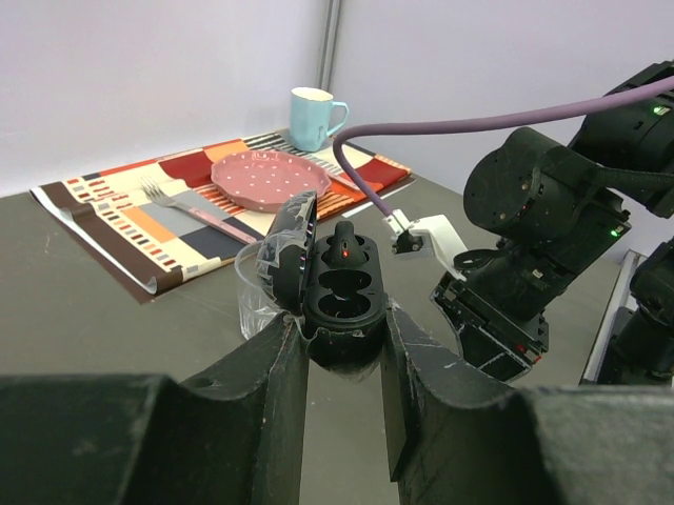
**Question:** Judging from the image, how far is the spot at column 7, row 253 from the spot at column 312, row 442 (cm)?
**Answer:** Straight line: 41.1 cm.

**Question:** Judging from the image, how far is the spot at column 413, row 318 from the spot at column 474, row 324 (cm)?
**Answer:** Straight line: 15.6 cm.

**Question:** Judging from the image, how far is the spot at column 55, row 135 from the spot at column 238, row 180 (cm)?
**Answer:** Straight line: 26.8 cm.

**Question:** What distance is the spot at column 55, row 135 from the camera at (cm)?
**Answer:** It's about 59.6 cm away.

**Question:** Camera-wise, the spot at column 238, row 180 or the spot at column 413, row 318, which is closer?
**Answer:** I'd say the spot at column 413, row 318.

